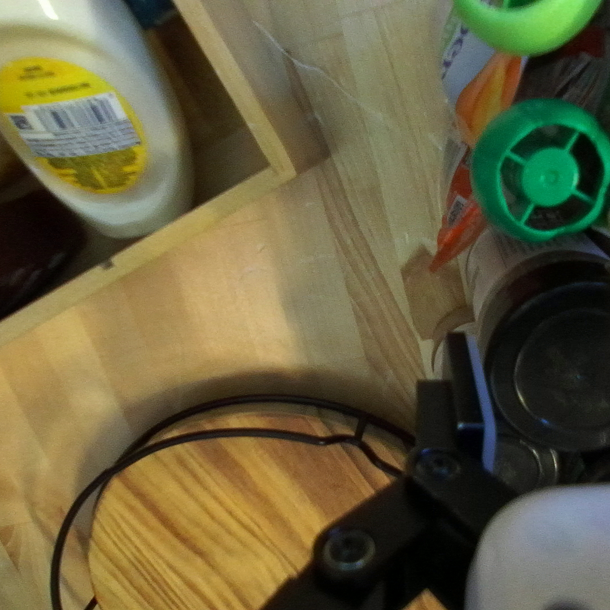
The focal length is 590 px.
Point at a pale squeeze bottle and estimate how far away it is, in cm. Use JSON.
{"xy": [97, 125], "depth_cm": 20.9}
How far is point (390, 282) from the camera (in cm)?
29.2
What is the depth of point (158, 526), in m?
0.322
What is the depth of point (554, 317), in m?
0.162
